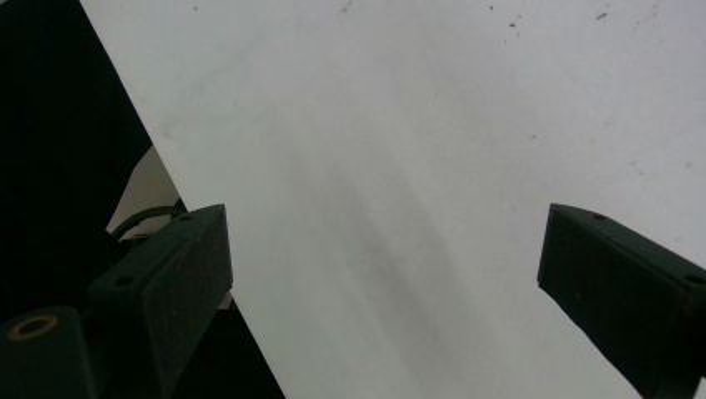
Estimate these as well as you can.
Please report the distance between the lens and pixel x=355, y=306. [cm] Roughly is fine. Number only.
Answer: 18
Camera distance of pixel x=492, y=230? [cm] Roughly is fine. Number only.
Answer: 17
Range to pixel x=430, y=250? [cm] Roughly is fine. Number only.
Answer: 18
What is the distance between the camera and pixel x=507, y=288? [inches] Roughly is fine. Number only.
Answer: 7
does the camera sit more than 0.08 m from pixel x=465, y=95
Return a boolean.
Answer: True
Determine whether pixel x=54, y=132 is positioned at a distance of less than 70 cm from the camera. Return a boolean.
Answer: True
